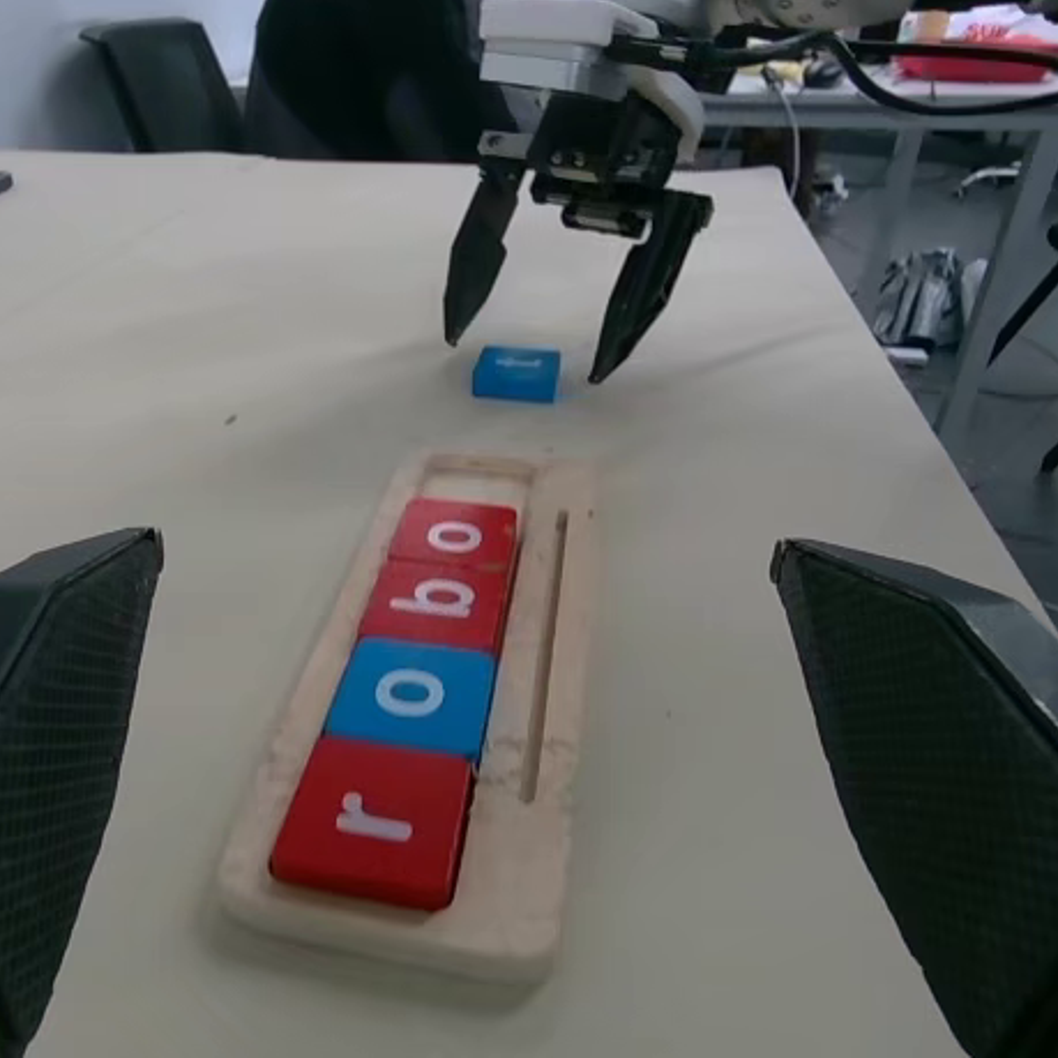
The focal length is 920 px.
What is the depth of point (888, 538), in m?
0.264
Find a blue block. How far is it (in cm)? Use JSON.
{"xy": [409, 694], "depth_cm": 19.7}
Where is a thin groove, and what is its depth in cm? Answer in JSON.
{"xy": [561, 522], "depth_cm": 26.6}
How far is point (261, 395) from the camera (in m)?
0.351
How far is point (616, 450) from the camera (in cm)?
31.5
